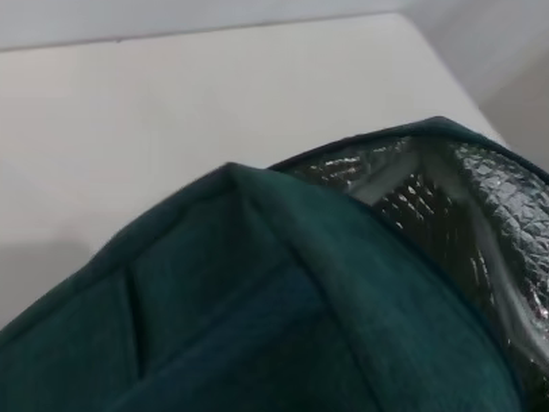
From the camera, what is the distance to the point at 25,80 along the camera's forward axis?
42.7cm

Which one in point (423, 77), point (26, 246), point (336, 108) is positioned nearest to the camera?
point (26, 246)

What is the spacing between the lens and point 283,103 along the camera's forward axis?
0.57 meters

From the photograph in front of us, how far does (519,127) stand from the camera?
1663mm

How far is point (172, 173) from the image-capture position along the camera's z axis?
1.510 feet

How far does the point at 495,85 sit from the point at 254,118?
1119 mm

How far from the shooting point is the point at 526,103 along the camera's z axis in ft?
5.38

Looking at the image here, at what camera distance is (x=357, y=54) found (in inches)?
26.89

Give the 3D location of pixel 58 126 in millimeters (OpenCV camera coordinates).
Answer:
(-112, -41, 425)

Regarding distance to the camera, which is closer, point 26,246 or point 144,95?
point 26,246

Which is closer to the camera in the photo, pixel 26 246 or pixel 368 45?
pixel 26 246

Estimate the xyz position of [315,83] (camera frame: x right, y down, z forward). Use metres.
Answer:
(0.031, -0.092, 0.616)

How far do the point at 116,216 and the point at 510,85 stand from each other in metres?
1.37

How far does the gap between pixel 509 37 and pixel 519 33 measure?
1.34 inches

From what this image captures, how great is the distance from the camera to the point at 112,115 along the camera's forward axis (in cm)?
45.5

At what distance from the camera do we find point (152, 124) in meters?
0.47

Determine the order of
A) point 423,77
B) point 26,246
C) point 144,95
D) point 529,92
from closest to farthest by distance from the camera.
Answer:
1. point 26,246
2. point 144,95
3. point 423,77
4. point 529,92

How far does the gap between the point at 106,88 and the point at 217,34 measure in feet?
0.42

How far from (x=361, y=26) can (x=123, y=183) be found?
0.36 meters

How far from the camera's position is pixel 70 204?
400mm

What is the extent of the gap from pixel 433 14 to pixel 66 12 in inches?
20.17

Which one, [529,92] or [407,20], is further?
[529,92]

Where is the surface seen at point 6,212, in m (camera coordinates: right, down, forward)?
(-0.122, 0.003, 0.373)
